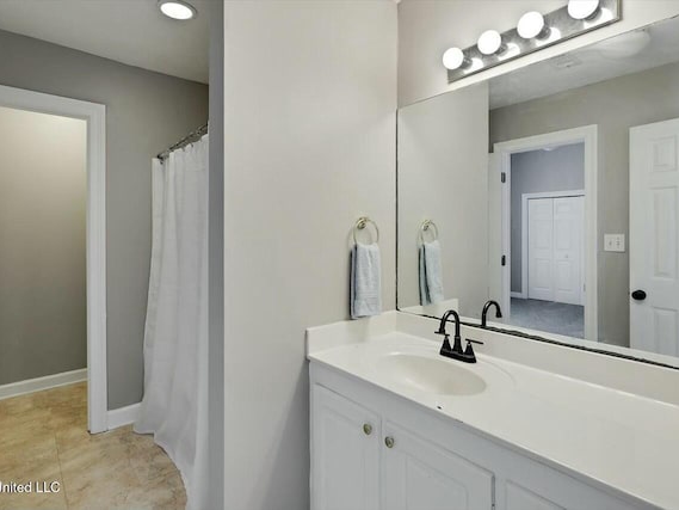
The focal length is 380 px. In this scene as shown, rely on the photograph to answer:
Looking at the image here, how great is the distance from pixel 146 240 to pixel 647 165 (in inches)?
107

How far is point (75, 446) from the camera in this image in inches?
89.2

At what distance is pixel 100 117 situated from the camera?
2.40 m

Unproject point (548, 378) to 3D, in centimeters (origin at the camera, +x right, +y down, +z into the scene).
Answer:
(70, 41, 127)

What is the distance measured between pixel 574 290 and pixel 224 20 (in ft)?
4.99

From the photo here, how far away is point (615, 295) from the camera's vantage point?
1.25 m

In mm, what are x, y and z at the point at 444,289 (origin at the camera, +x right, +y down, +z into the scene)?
(466, 153, 1686)

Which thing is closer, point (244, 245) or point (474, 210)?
point (244, 245)

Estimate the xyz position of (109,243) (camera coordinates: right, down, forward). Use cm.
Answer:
(-148, -8, 245)

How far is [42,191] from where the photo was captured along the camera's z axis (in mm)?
3155

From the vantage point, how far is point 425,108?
1.72 meters

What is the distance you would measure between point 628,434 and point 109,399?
2.75 meters

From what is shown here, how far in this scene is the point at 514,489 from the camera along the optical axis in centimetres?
86

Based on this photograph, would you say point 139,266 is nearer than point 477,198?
No

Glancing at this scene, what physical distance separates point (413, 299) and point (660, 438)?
1.00 m

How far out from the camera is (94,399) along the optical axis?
241cm

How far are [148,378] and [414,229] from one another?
6.23 ft

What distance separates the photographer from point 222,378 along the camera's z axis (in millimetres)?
1316

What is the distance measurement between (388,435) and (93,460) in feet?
6.20

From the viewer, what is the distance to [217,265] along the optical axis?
1333 mm

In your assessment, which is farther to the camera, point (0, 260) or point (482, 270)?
point (0, 260)

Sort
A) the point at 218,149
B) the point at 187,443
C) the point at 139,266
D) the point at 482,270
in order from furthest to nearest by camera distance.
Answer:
the point at 139,266 > the point at 187,443 > the point at 482,270 > the point at 218,149

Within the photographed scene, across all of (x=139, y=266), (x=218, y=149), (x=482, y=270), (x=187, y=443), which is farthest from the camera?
(x=139, y=266)
